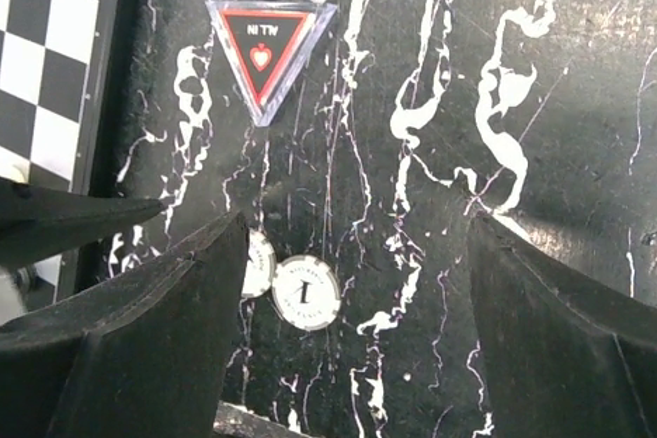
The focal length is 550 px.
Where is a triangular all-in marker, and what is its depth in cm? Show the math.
Position in the image: (267, 37)
Endpoints: (271, 3), (271, 121)
Span in pixels = 121 - 3 = 118 px
Physical span ~ 5.9 cm
Depth = focal length * physical span / span in pixels = 550 * 5.9 / 118 = 27.5 cm
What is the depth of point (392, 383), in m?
0.276
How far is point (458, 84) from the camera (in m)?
0.247
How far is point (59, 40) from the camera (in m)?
0.313
